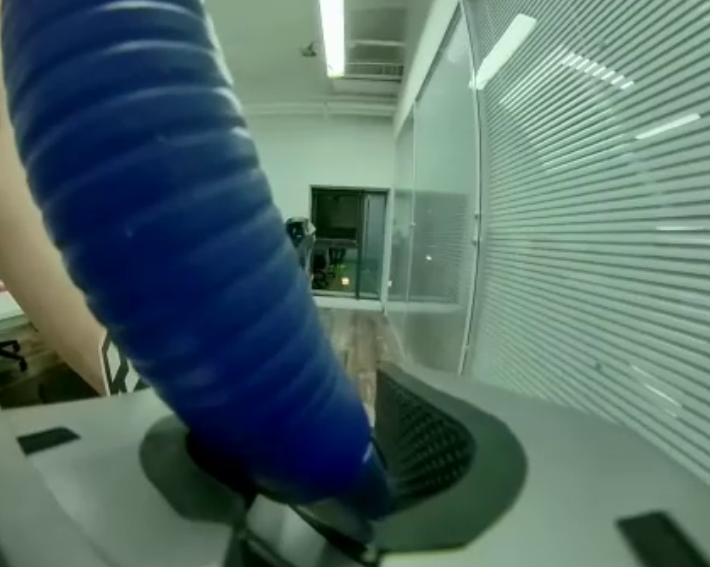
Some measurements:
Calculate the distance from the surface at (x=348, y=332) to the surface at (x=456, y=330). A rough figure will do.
1.8 m.
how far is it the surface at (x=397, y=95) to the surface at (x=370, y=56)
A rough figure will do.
0.7 m.
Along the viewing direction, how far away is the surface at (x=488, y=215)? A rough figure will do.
1.0 m.
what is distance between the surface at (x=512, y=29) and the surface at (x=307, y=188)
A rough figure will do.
3.3 m.
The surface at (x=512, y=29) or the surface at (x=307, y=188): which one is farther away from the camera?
The surface at (x=307, y=188).
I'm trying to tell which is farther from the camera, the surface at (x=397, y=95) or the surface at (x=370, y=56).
The surface at (x=397, y=95).
